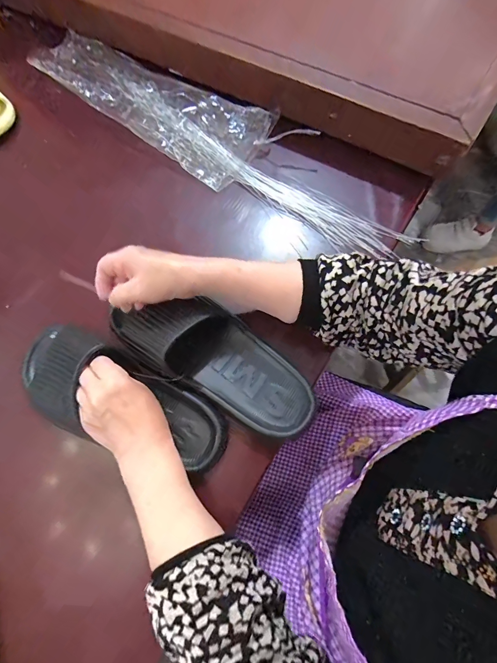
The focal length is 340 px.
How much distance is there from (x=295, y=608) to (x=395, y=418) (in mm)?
298

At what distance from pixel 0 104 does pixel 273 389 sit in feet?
2.210

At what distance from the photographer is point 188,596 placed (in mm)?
264

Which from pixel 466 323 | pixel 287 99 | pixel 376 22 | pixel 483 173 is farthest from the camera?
pixel 483 173

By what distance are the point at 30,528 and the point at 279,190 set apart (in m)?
1.178

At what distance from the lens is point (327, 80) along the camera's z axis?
1.532 ft

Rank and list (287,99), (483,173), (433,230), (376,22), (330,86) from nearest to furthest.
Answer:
(330,86) < (287,99) < (376,22) < (433,230) < (483,173)

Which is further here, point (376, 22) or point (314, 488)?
point (376, 22)

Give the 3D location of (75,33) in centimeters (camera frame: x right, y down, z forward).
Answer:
(-32.4, -55.5, 62.8)

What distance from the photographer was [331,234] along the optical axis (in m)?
0.473

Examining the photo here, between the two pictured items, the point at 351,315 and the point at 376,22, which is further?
the point at 376,22

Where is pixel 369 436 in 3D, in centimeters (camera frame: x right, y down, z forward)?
(18.8, 16.3, 52.4)

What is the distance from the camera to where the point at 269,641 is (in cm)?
25.9

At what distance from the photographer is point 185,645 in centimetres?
25.2

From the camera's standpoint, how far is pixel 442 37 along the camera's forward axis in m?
0.695

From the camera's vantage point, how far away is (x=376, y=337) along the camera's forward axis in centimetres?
36.9

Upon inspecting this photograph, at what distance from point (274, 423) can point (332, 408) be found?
0.770ft

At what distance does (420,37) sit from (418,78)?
8.3cm

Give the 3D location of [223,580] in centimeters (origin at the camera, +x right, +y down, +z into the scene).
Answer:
(-2.0, 20.0, 27.1)

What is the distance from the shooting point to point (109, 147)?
0.561m

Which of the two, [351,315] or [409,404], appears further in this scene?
[409,404]

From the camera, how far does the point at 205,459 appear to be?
36.7 centimetres

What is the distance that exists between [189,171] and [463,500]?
52.6cm
